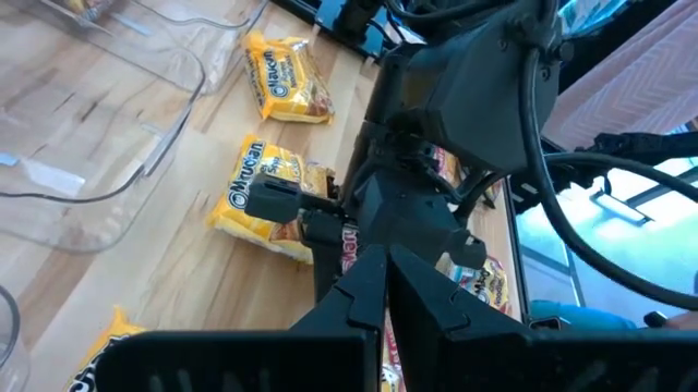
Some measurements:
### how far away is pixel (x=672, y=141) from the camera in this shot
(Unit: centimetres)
The camera is 66.6 centimetres from pixel (x=672, y=141).

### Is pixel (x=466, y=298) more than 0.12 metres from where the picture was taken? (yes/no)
No

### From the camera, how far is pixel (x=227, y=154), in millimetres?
It's 396 millimetres away.

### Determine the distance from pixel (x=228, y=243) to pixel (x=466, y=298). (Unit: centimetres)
Close to 31.0 centimetres.

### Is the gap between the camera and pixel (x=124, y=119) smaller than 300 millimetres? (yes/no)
No

